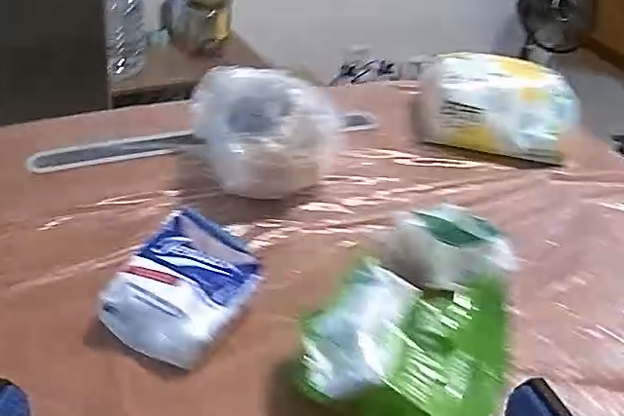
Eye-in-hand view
- Sweeping your gaze up the frame from its lower edge, which would you notice first, the yellow-and-white tissue pack or the crumpled green-and-white wrapper? Format: JSON
- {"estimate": "the crumpled green-and-white wrapper"}
- Assuming grippers parked at each side edge of the image and the closer one picks things up, will the left gripper pick up the yellow-and-white tissue pack? Format: JSON
- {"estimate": "no"}
- Going sideways from the left border of the picture to the yellow-and-white tissue pack, would the path cross the blue-and-white packet at (182, 295)'s horizontal position? Format: JSON
- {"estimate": "yes"}
- Put a dot at the midpoint of the crumpled green-and-white wrapper and the blue-and-white packet at (182, 295): is the crumpled green-and-white wrapper to the dot's left or right? Format: JSON
- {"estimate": "right"}
